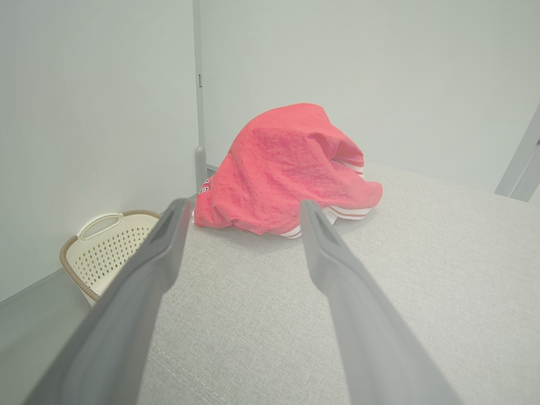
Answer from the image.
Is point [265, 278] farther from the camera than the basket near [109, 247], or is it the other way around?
The basket near [109, 247].
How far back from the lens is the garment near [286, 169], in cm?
31 cm.
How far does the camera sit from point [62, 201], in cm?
54 cm.
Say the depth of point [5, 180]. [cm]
43 cm.
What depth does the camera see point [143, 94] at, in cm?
62 cm.
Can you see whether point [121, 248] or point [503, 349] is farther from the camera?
Point [121, 248].
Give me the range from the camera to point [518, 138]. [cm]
69 cm.
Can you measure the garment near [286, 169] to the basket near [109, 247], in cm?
58 cm.
